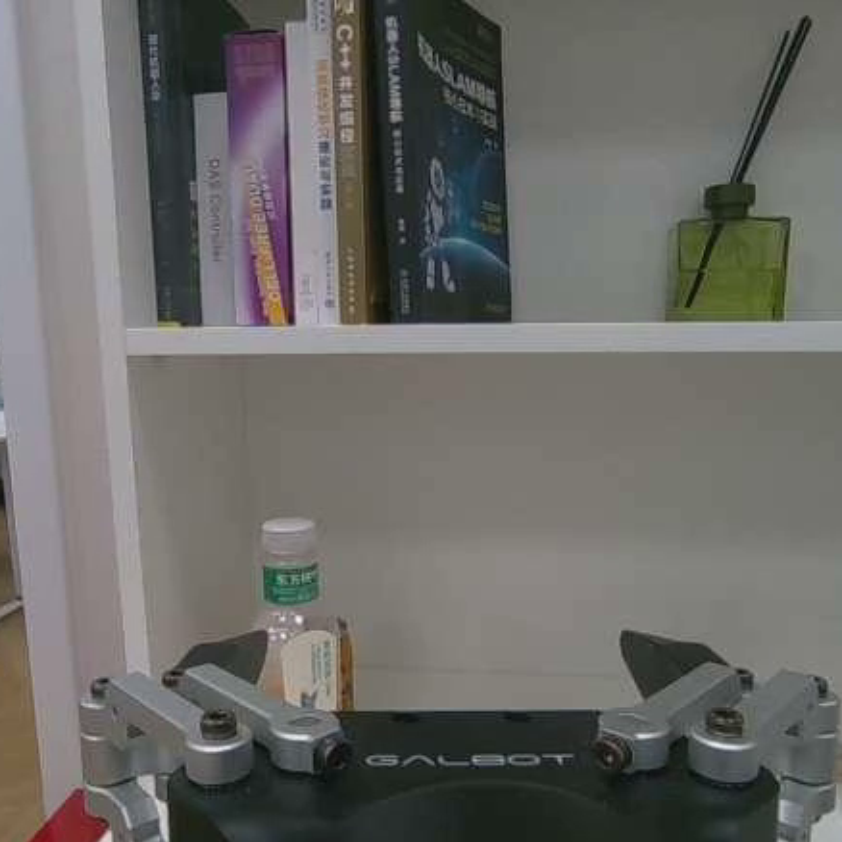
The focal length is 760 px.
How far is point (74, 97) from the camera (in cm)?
66.6
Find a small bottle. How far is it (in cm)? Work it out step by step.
Pixel: (731, 250)
Edge pixels: (677, 249), (787, 256)
Size in pixels = √((787 − 677)² + (256 − 249)²) = 110 px
True size ≈ 8.9 cm
Depth = focal length × true size ÷ size in pixels = 760 × 8.9 ÷ 110 = 61.5 cm
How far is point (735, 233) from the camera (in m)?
0.634
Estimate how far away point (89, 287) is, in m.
0.691
